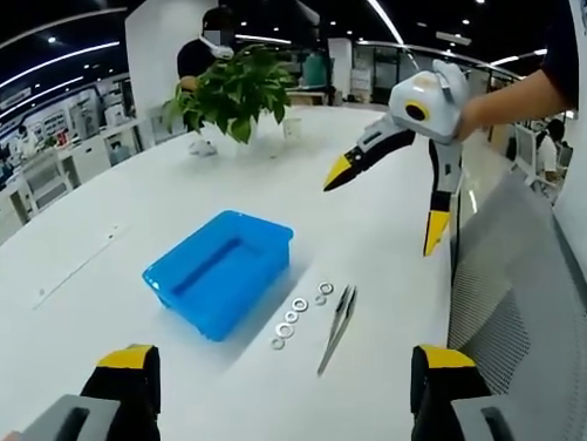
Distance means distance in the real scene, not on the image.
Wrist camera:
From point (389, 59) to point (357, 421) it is 6.85 m.
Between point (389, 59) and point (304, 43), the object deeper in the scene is point (389, 59).
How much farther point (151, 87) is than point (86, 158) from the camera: 0.99 m.
